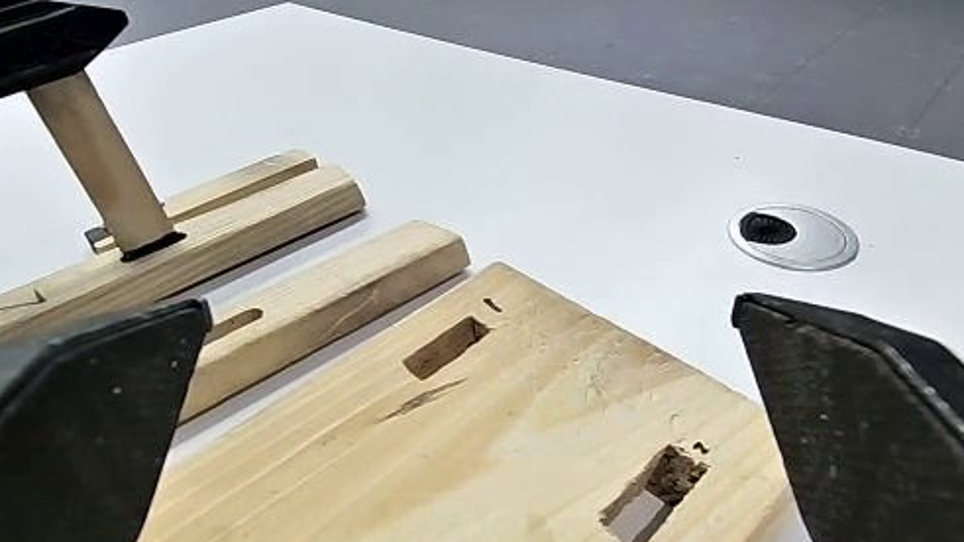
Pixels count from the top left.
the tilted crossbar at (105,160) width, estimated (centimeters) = 2.5
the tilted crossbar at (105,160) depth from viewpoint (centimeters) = 27.0
